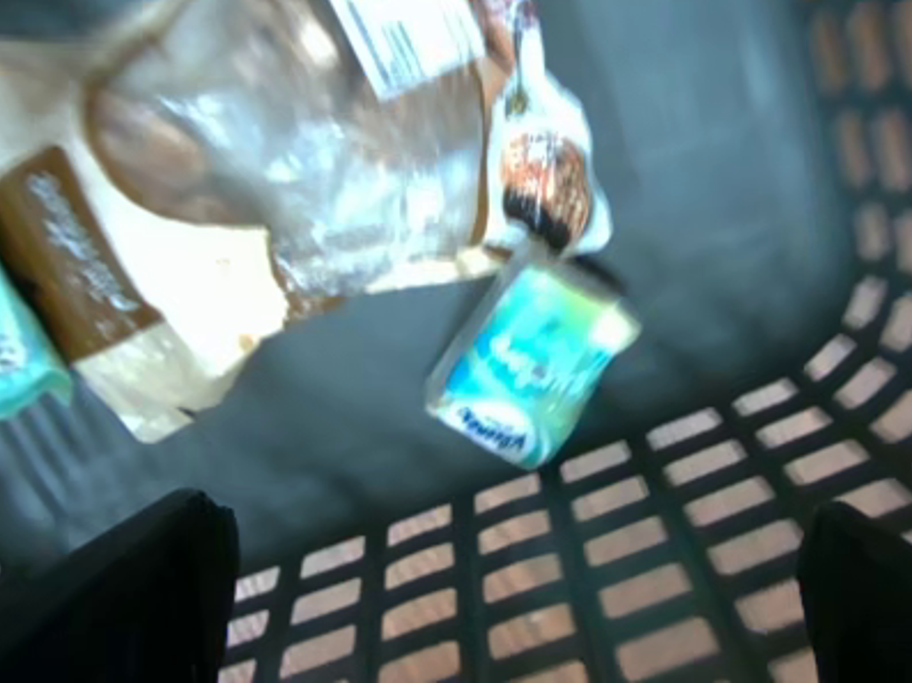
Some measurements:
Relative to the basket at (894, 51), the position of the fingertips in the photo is lower.
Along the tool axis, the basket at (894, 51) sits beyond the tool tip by 6.2 inches.
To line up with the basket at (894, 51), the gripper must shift right.
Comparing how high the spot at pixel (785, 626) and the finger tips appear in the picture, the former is lower.
